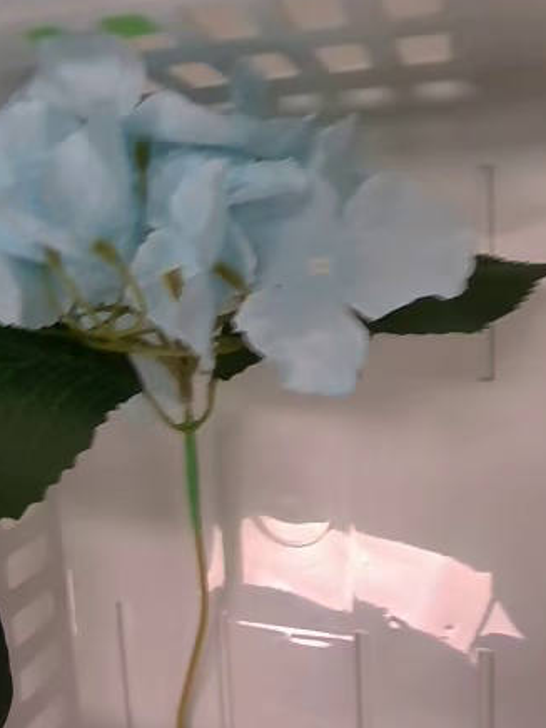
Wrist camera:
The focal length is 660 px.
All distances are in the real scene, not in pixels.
distance from the spot at (x=429, y=221) to the spot at (x=393, y=129) is roughly 3.0 in
distance from the spot at (x=169, y=725) to the spot at (x=513, y=303) is roughly 9.4 in
distance from the spot at (x=157, y=556) to the spot at (x=39, y=376) is roughly 5.2 in
The spot at (x=169, y=725) lies at roughly 12.0 in from the camera.
From the viewpoint of this photo, the spot at (x=513, y=303) is 8.0 in away.
